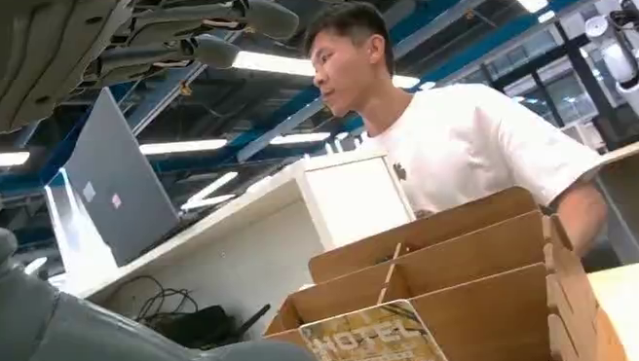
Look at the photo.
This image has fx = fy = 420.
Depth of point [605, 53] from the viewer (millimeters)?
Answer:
1738
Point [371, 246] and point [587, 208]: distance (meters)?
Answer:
0.539
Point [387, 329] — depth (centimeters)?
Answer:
16.2
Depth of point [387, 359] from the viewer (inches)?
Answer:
6.6
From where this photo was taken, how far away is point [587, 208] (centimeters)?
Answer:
69.7
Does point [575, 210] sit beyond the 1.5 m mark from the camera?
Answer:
no
